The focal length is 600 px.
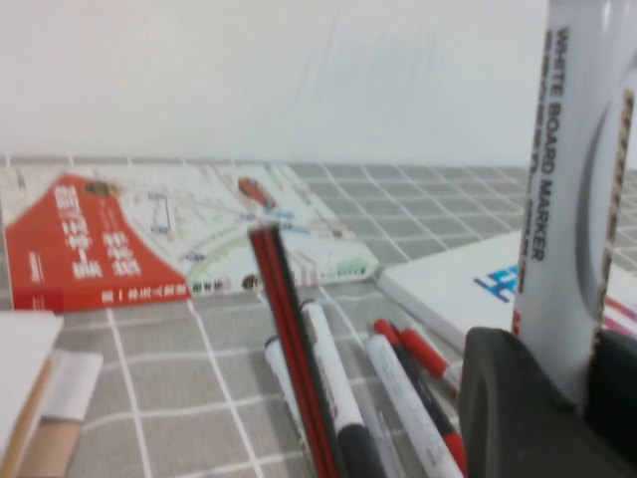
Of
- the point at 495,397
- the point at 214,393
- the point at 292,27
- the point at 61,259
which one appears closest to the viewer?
the point at 495,397

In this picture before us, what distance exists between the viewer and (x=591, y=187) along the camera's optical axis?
97 millimetres

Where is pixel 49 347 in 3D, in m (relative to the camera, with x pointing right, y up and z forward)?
(-0.126, -0.048, 0.292)

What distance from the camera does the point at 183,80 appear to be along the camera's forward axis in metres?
0.549

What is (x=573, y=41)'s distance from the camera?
92mm

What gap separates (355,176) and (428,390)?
330 mm

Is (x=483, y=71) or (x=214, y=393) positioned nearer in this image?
(x=214, y=393)

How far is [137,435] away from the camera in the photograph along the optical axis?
0.281 meters

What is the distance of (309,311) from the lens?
1.270 feet

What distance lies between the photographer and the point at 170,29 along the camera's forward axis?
521 millimetres

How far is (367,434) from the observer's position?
0.966 feet

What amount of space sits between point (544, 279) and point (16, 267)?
12.81 inches

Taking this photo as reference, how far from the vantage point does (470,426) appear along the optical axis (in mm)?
108

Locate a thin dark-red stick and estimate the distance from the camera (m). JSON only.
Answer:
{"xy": [288, 338], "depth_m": 0.131}

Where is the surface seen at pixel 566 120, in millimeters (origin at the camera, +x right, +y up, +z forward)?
(40, 20, 95)

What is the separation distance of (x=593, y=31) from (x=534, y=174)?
0.079 feet

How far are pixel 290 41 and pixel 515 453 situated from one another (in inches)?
21.57

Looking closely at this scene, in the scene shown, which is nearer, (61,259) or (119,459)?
(119,459)
